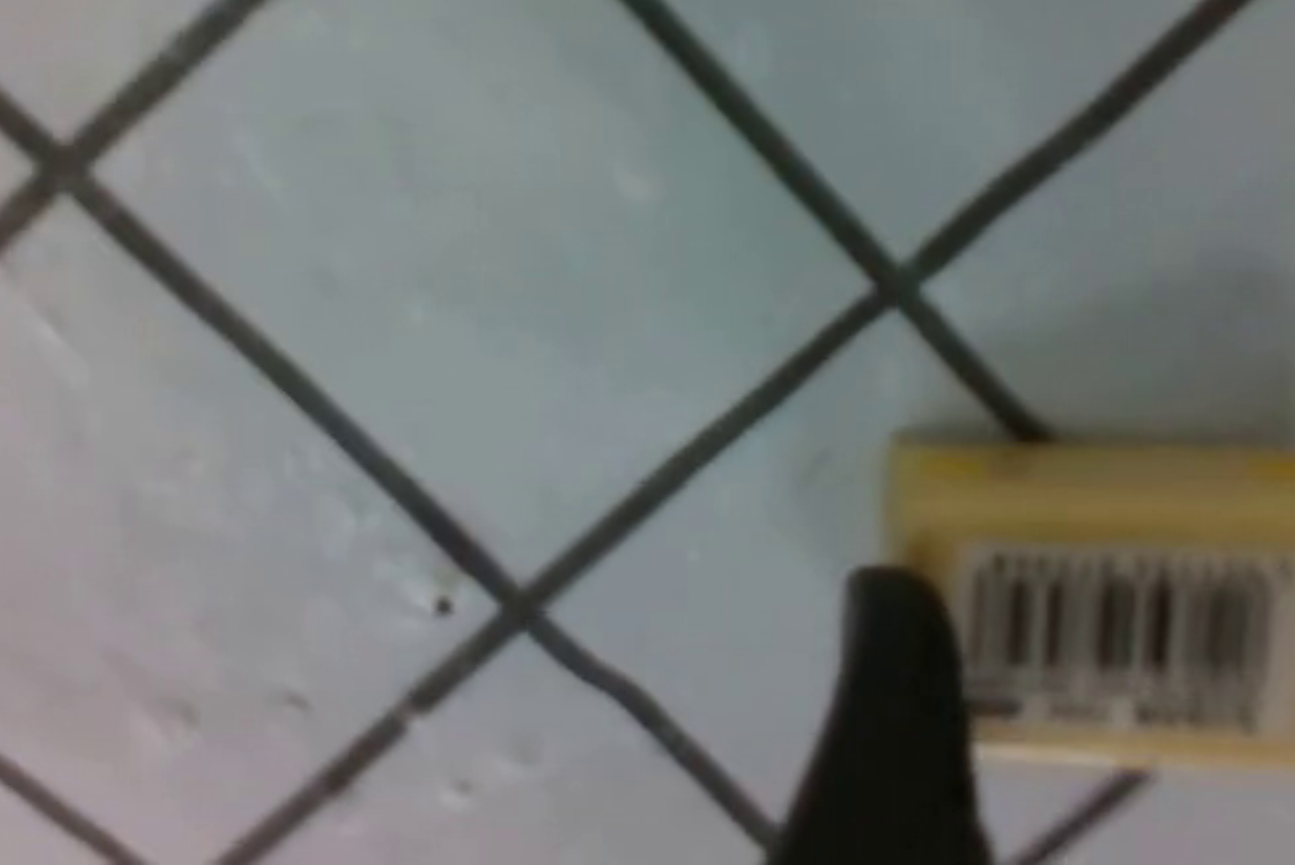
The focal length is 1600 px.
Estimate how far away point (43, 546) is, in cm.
13.7
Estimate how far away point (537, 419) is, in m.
0.137
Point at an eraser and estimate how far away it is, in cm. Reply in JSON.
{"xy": [1121, 636], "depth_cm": 12.9}
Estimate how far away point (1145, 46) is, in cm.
13.1
